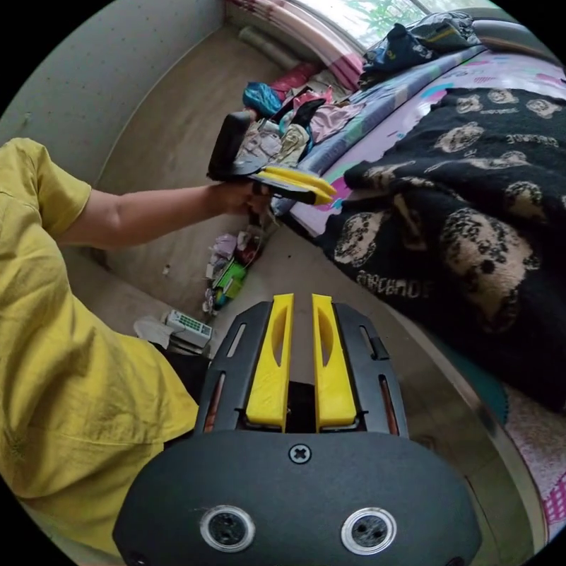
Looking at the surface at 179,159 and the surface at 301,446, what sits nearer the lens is the surface at 301,446.
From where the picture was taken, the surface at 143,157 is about 7.7 feet away.
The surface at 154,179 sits 8.3 feet from the camera.
